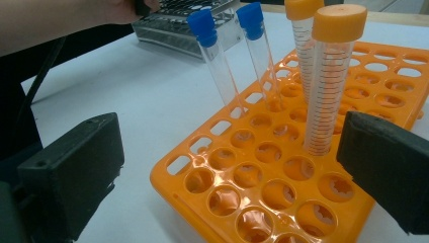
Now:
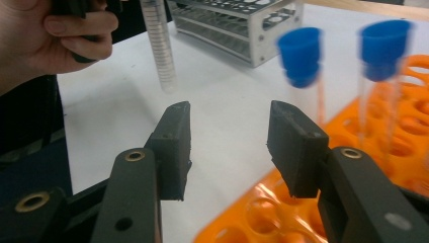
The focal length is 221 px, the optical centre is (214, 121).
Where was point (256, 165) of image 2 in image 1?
hidden
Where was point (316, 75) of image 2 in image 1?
[214, 38]
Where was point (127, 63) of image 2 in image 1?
[95, 70]
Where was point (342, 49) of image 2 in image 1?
[275, 42]
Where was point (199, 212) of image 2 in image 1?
hidden
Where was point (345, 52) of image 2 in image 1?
[277, 44]
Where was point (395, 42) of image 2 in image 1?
[251, 13]
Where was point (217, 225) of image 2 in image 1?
[169, 155]
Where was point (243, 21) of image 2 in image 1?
hidden
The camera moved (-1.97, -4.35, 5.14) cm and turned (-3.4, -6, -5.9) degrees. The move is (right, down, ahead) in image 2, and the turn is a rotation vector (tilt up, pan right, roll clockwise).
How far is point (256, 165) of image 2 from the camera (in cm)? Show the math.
Match in image 1: hidden, so can't triangulate
Estimated depth ≈ 19.9 cm
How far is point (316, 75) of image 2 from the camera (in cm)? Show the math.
Match in image 1: (214, 38)
Lens distortion: small
Without the rotation = (214, 38) rotated by (3.4, 6, 5.9) degrees = (247, 24)
Disparity in x = 247 - 316 = -69 px
Pixels from centre = 247 - 214 = 33 px
Depth = (focal length * move right - pixels from centre * move ahead) / disparity = (221 * (-1.97) - 33 * 5.14) / (-69) = (-435.37 - 169.62) / (-69) = -604.99 / (-69) = 8.8 cm
